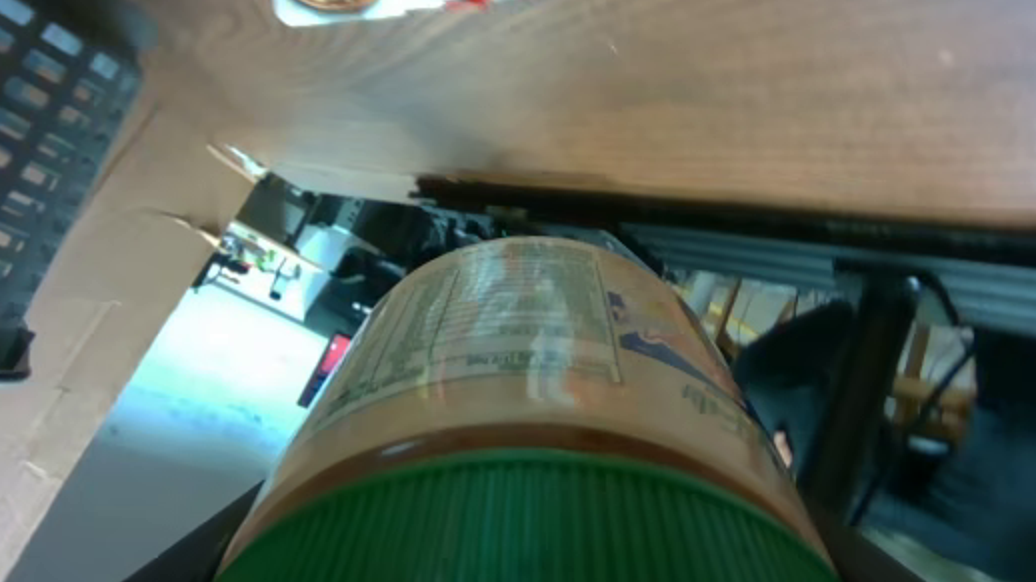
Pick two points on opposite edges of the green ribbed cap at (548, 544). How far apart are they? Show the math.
True span ≈ 5.4 cm
Edges: (253, 544), (801, 544)
Span in pixels = 801 - 253 = 548 px
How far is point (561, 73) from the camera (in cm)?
30.0
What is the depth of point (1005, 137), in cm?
20.9
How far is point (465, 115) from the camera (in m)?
0.396
